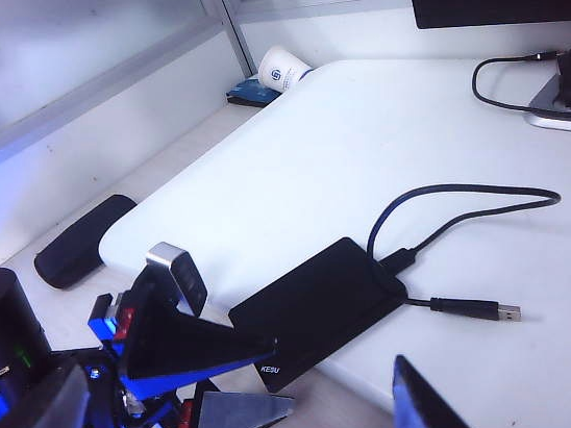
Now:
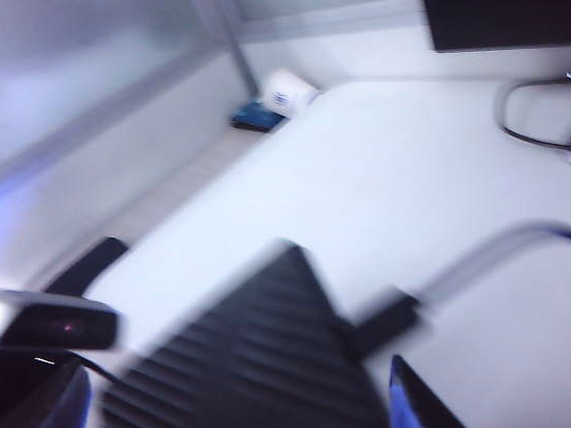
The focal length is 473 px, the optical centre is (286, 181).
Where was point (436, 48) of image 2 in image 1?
[418, 24]
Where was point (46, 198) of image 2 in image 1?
[53, 159]
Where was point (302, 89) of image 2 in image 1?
[296, 65]
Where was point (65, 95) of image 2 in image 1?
[73, 62]
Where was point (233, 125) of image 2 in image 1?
[228, 100]
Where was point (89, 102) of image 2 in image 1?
[95, 70]
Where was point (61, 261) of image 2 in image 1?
[66, 220]
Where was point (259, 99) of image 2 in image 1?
[253, 76]
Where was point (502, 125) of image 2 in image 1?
[476, 93]
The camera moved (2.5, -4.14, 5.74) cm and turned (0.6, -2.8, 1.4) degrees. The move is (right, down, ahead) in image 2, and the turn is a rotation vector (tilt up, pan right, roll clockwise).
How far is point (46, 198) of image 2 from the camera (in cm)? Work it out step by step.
In image 1: (53, 159)
Lens distortion: small
With the camera's turn undone = (53, 159) rotated by (-0.6, 2.8, -1.4) degrees = (81, 170)
Parallax in x = 81 − 46 = 35 px
Pixels from centre = 81 − 286 = -205 px
Depth = (focal length × move right − pixels from centre × move ahead) ÷ parallax = (473 × 2.5 − (-205) × 5.74) ÷ 35 = (1182.5 − (-1176.7)) ÷ 35 = 2359.2 ÷ 35 = 67.4 cm
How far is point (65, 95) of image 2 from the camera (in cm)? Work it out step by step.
In image 1: (73, 62)
Lens distortion: small
With the camera's turn undone = (73, 62) rotated by (-0.6, 2.8, -1.4) degrees = (98, 74)
Parallax in x = 98 − 65 = 33 px
Pixels from centre = 98 − 286 = -188 px
Depth = (focal length × move right − pixels from centre × move ahead) ÷ parallax = (473 × 2.5 − (-188) × 5.74) ÷ 33 = (1182.5 − (-1079.12)) ÷ 33 = 2261.62 ÷ 33 = 68.5 cm
